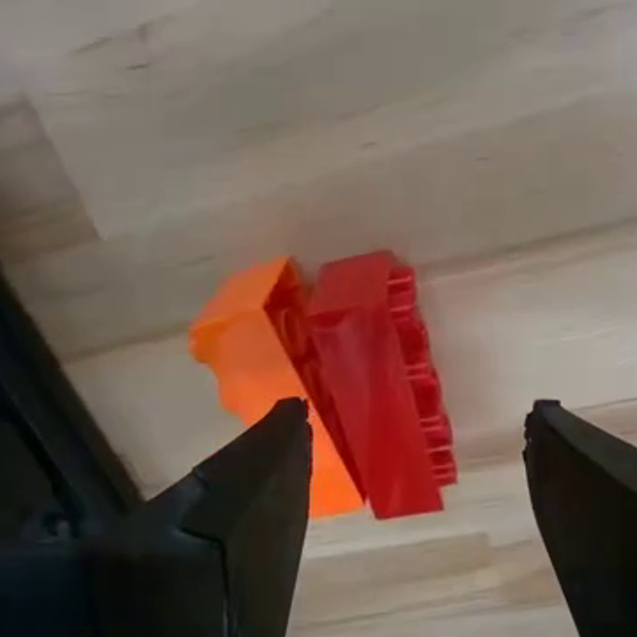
<question>With the camera turned upside down around its lens axis, which side of the red block @ (365, 319) would the orange block @ (250, 338) be on, right or left?</question>
<answer>Right.</answer>
<question>Suppose an object were set at the exact midpoint of the orange block @ (250, 338) and the red block @ (365, 319). Would it show up left of the orange block @ (250, 338) in the image?</question>
<answer>No.</answer>
